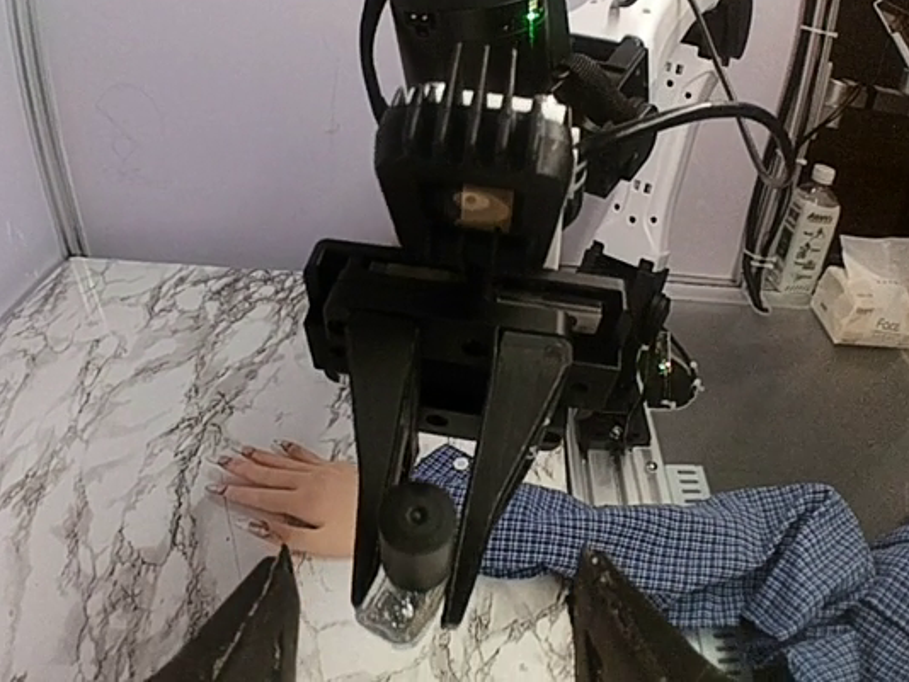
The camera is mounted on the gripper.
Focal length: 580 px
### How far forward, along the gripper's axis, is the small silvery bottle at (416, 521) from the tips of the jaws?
11 millimetres

